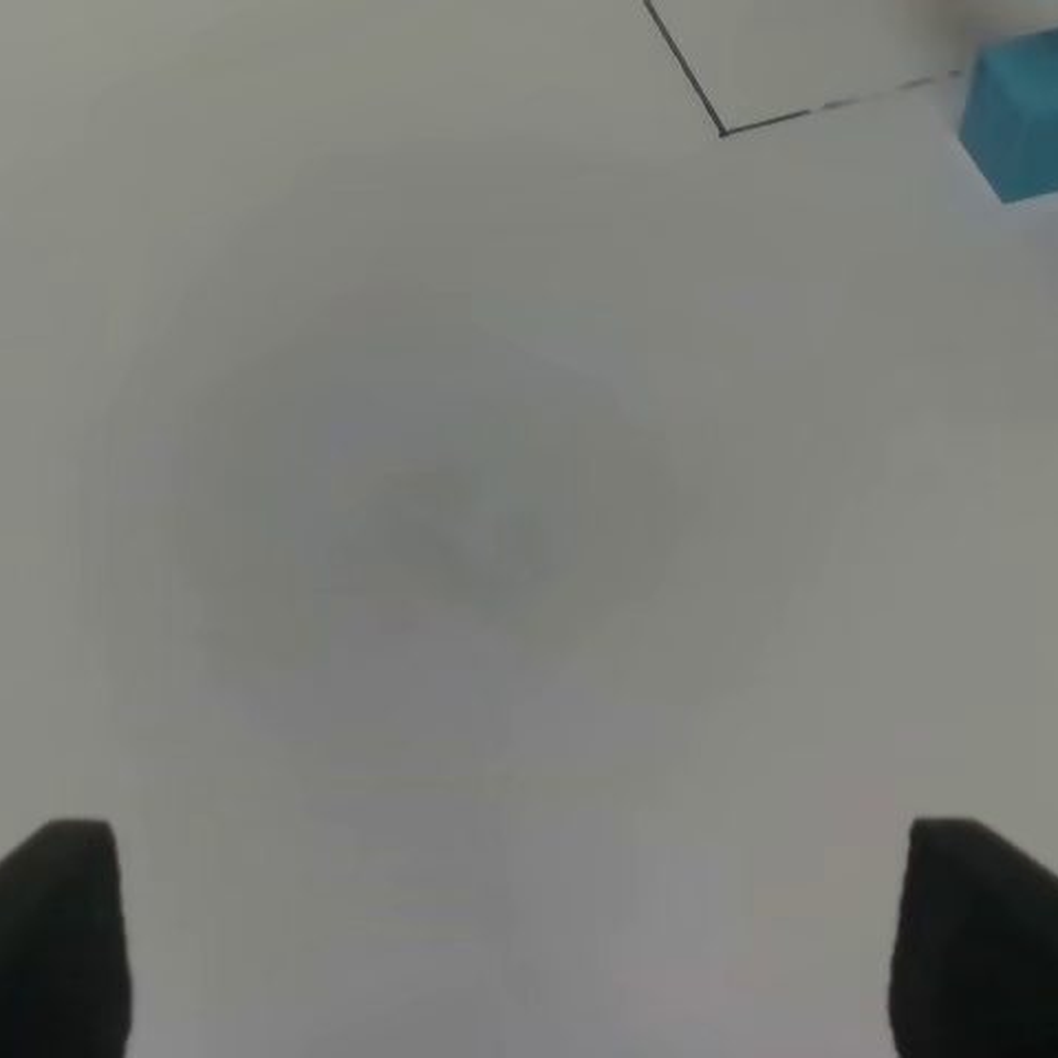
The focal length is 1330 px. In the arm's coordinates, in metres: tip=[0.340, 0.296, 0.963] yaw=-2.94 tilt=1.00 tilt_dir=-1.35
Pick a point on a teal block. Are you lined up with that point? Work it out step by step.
Teal block: pixel (1045, 113)
Spot straight below the gripper: below the picture
Error right in the picture ≈ 0.171 m
Error up in the picture ≈ 0.302 m
Picture right, in the arm's axes = (cos(yaw), sin(yaw)) = (cos(-2.94), sin(-2.94)) = (-0.980, -0.200)
Picture up, in the arm's axes = (-sin(yaw), cos(yaw)) = (0.200, -0.980)
Move = error right × picture right + error up × picture up = 0.171 × (-0.980, -0.200) + 0.302 × (0.200, -0.980) = (-0.107, -0.330) m
Target = tip + move = (0.340, 0.296) + (-0.107, -0.330) = (0.233, -0.034) m
Distance to move = √((-0.107)² + (-0.330)²) = 0.347 m
Lined up (within 0.02 m)? 0.347 ≥ 0.02, so no
